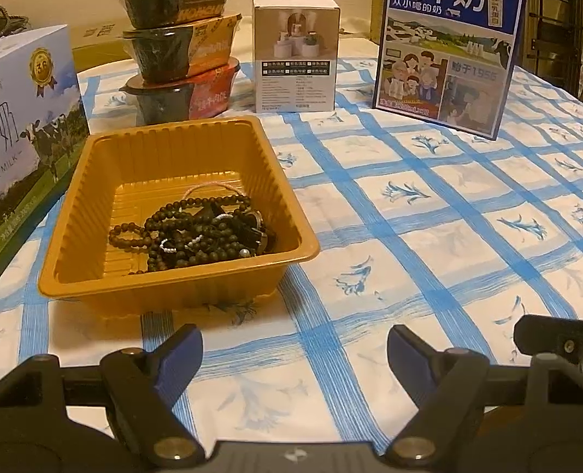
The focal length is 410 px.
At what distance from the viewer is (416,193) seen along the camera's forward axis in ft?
1.556

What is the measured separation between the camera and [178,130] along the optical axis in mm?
467

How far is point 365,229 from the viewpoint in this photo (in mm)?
419

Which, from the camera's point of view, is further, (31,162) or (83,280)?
(31,162)

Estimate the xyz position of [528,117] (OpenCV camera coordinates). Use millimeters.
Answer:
(498, -250, 726)

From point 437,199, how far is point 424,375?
0.397 m

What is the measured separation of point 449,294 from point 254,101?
1.663 ft

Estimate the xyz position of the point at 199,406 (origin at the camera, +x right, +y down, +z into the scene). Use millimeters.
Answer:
(-64, 117, 259)

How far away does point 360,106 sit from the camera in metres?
0.692

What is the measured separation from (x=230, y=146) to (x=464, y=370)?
0.446 m

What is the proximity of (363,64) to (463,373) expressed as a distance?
95.3 centimetres

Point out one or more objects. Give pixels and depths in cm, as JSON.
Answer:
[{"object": "desk", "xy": [469, 225], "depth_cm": 42.8}, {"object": "orange plastic tray", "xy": [87, 192], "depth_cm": 37.4}]

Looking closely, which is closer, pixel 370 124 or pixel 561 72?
pixel 370 124

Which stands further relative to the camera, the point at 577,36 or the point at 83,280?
the point at 577,36

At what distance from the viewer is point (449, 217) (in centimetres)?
43.7

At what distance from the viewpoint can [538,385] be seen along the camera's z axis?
0.073 meters

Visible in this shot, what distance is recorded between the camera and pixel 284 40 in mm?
582

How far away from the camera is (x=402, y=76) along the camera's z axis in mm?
633
